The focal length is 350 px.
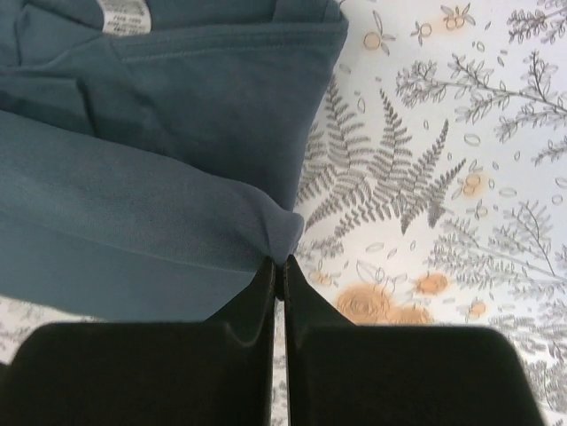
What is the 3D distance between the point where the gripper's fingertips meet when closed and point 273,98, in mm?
92

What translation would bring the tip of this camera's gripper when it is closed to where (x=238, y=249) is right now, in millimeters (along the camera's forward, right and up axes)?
(-5, -17, 6)

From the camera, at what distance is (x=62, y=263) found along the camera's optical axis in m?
0.235

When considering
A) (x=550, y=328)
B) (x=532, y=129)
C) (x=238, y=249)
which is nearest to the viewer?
(x=238, y=249)

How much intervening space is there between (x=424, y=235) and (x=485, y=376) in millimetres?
223

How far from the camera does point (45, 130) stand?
166mm

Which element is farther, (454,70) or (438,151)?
(438,151)

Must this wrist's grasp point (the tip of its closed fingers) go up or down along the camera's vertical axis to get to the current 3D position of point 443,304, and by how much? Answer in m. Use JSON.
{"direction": "down", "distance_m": 0.049}

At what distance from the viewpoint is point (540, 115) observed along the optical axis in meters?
0.196

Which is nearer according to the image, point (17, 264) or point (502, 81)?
point (502, 81)

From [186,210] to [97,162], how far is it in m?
0.049

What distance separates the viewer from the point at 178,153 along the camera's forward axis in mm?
208

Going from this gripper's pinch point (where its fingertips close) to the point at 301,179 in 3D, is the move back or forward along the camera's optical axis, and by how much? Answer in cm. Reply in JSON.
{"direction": "forward", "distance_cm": 7.7}

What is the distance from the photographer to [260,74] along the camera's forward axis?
0.605 ft

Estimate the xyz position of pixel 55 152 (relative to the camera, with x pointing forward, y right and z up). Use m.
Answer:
(0.156, -0.103, 0.029)

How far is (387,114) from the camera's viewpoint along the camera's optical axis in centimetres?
20.2

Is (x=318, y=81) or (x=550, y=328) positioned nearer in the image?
(x=318, y=81)

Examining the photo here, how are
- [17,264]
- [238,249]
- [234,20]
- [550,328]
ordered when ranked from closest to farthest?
[238,249], [234,20], [17,264], [550,328]

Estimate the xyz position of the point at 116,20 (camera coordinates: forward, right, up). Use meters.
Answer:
(0.184, -0.090, 0.105)

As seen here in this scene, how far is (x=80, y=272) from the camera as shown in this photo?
0.783 feet

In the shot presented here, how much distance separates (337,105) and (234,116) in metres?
0.060

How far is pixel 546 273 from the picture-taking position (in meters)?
0.246

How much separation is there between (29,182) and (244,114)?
0.353 feet

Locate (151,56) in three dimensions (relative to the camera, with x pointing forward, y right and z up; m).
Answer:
(0.187, -0.072, 0.087)

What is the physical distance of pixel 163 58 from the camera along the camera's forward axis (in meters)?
0.187

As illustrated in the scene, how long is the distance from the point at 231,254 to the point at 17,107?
0.538 feet

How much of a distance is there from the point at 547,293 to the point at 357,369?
0.296 metres
